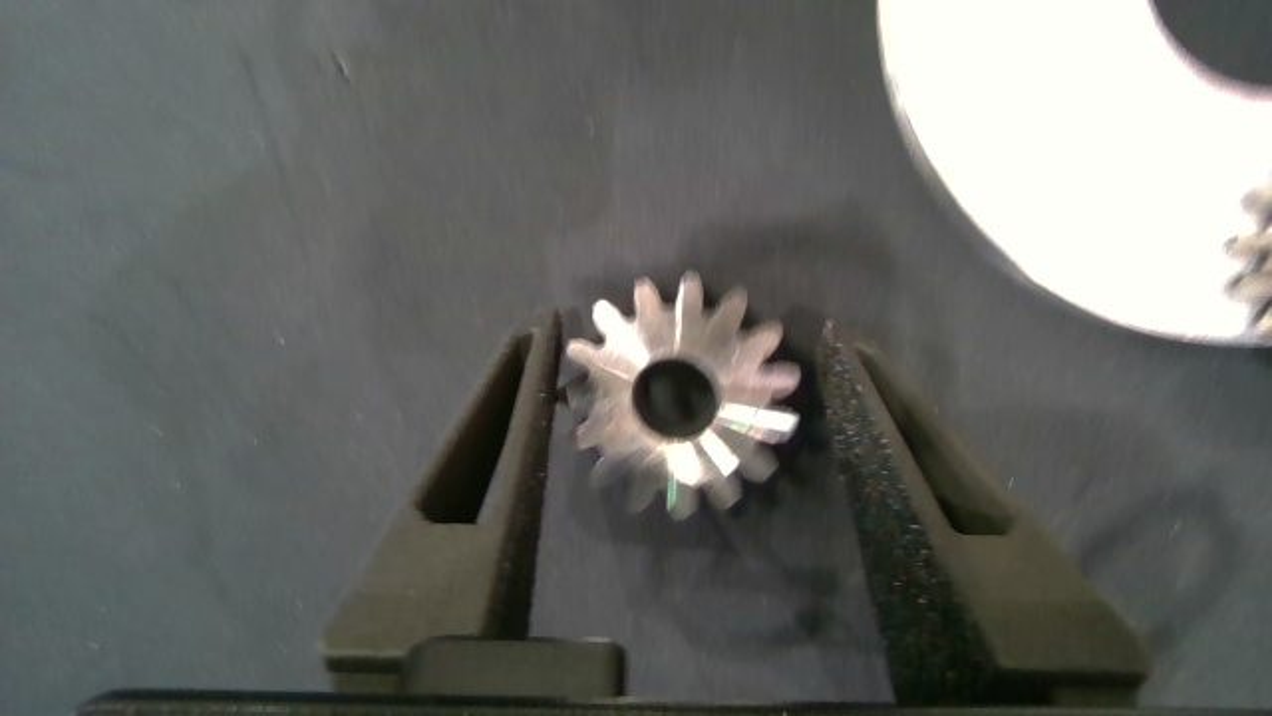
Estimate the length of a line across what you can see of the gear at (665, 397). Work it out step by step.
True span ≈ 3.8 cm
Opposite edges: (589, 408), (798, 380)
Span in the image = sqrt((798 - 589)^2 + (408 - 380)^2) = 211 px
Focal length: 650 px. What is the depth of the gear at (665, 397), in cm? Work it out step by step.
Distance = focal length * true span / span in the image = 650 * 3.8 / 211 = 11.7 cm
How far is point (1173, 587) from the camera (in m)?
0.133
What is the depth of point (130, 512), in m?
0.149
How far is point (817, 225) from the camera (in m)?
0.131
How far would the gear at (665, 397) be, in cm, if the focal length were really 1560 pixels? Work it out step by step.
Distance = focal length * true span / span in the image = 1560 * 3.8 / 211 = 28.1 cm
